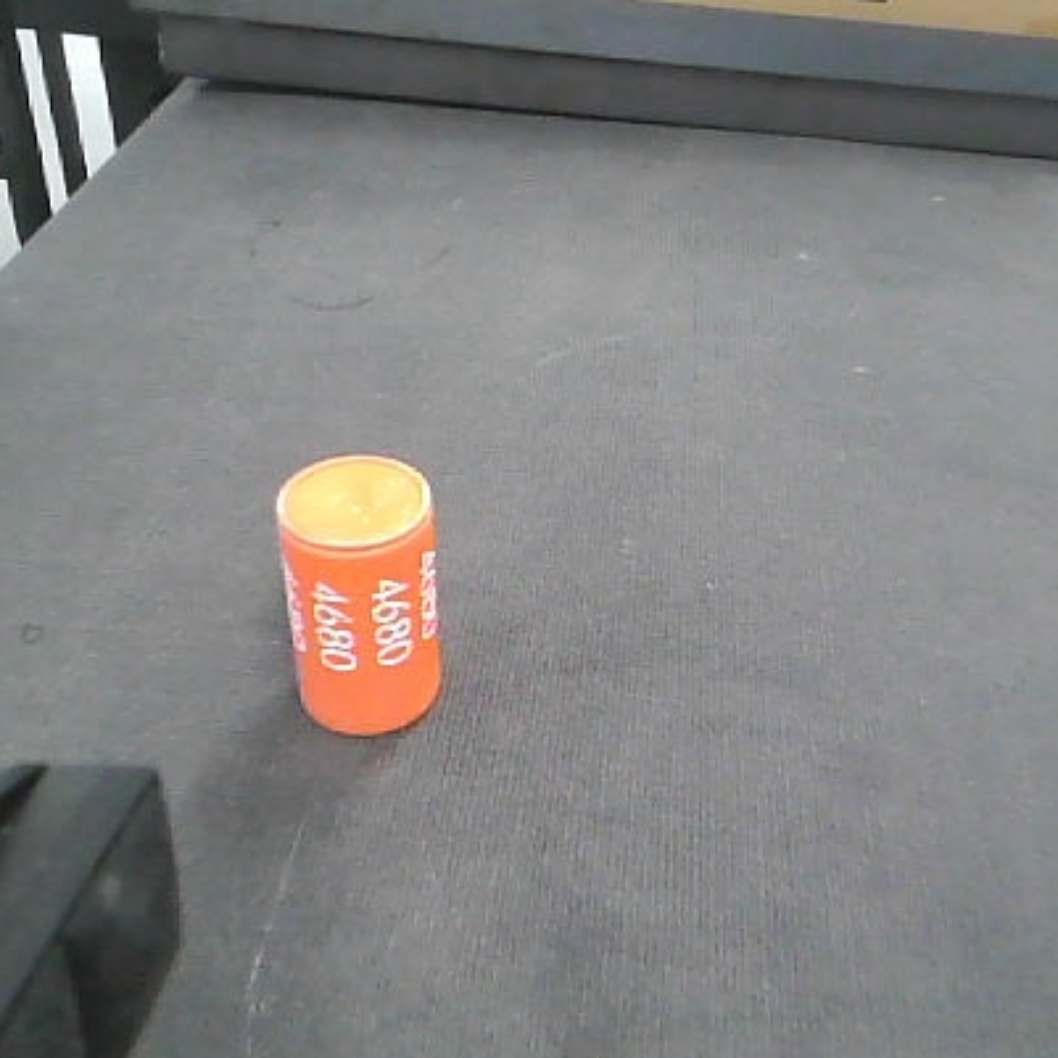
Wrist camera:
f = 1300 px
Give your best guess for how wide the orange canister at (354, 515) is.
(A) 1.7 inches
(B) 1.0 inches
A
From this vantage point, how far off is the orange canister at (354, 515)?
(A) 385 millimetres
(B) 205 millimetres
A
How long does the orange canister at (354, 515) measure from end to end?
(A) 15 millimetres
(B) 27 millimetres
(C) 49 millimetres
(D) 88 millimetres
D
